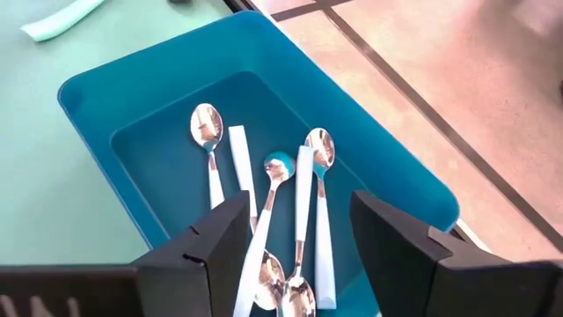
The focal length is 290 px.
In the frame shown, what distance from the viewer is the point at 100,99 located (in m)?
0.232

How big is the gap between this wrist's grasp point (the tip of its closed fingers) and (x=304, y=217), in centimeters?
13.9

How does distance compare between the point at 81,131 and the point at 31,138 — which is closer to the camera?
the point at 81,131

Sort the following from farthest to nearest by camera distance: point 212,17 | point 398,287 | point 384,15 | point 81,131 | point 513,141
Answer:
point 384,15
point 513,141
point 212,17
point 81,131
point 398,287

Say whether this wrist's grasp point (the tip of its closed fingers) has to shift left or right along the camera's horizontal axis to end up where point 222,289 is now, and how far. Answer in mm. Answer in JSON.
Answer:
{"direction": "left", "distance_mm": 25}

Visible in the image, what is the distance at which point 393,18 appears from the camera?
6.287 feet

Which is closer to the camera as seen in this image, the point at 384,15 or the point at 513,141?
the point at 513,141

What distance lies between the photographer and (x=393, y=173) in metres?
0.245

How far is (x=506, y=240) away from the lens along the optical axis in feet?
4.132

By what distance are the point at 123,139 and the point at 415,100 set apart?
1.631 m

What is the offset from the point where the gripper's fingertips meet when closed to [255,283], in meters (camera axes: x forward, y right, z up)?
(0.102, -0.029, -0.074)

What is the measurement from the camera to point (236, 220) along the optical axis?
0.080 m

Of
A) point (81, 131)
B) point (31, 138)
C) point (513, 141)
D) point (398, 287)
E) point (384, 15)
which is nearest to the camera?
point (398, 287)

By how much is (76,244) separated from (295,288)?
171 millimetres

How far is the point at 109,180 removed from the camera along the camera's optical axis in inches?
7.40

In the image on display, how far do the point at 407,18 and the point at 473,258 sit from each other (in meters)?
2.275

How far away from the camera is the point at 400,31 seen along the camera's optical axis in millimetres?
1867

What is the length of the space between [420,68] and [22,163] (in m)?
1.909

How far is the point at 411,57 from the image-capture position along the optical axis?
1.761 m

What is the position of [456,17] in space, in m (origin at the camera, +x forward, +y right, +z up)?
(2.027, 1.255, 1.000)

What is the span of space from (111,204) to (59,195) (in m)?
0.042

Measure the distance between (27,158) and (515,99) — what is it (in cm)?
223.2

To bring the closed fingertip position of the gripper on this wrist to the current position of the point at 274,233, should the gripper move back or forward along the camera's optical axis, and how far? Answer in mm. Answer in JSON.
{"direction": "forward", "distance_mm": 133}

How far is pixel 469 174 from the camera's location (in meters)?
1.402

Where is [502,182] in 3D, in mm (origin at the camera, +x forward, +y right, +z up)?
(1408, 1103, -126)

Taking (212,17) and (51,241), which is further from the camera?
(212,17)

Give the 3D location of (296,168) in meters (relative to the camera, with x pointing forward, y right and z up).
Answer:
(0.267, 0.014, -0.010)
